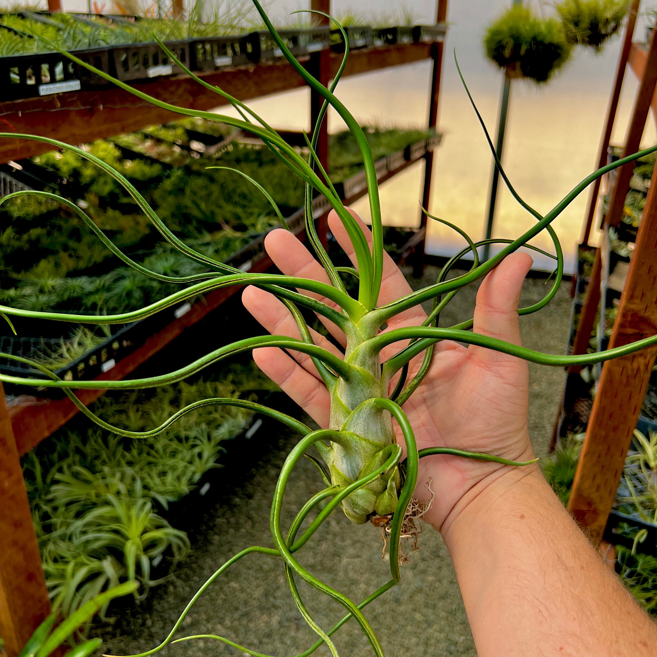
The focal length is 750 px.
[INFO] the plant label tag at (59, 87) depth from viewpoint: 1.31m.
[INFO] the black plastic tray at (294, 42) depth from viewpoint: 1.93m.
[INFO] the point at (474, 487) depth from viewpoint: 1.17m.
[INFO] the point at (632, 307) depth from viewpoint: 1.21m.
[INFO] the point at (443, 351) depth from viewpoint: 1.21m.
